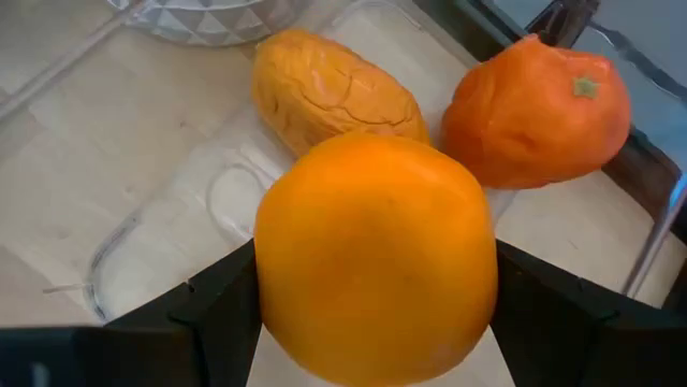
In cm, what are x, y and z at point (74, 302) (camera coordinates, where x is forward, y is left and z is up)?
(15.2, 11.7, -4.9)

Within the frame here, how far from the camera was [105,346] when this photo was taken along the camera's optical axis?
4.1 cm

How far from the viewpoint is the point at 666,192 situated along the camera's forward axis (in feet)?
0.697

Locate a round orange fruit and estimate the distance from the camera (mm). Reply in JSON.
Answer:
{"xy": [377, 252], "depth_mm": 83}

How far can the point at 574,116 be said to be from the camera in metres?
0.129

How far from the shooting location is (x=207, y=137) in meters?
0.173

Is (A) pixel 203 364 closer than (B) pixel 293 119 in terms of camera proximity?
Yes

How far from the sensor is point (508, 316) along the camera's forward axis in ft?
0.283

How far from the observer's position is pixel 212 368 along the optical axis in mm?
67

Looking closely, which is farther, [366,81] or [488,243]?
[366,81]

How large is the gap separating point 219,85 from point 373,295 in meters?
0.141

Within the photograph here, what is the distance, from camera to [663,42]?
226mm

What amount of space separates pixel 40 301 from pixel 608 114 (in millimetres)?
244

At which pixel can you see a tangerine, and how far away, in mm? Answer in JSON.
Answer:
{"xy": [540, 108], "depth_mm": 131}

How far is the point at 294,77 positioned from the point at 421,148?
0.072 meters

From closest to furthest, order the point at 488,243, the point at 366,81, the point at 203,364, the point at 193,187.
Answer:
the point at 203,364 < the point at 488,243 < the point at 366,81 < the point at 193,187

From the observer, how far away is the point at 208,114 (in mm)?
175

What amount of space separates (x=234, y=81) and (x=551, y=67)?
0.473ft

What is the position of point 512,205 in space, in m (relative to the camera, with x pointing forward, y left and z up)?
(0.199, -0.098, -0.008)
